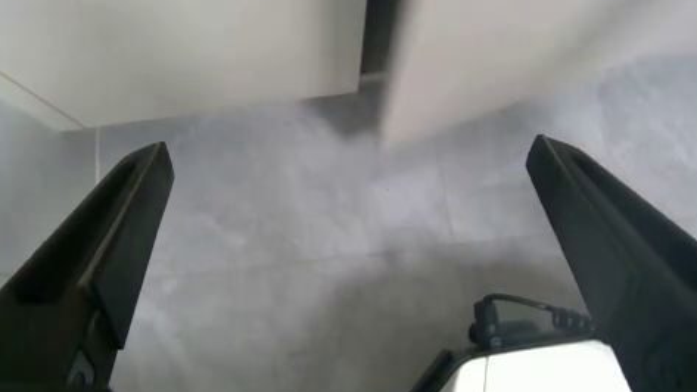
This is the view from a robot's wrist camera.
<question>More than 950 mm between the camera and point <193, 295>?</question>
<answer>no</answer>
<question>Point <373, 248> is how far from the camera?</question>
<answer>712 mm</answer>
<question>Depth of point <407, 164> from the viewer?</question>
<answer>745 mm</answer>
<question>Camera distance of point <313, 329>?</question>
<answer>683 mm</answer>
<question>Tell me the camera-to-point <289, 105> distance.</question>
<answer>752 mm</answer>
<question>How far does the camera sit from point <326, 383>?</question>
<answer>672 mm</answer>
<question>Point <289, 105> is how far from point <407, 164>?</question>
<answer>205 mm</answer>
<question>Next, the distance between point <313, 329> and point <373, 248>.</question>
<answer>143 mm</answer>
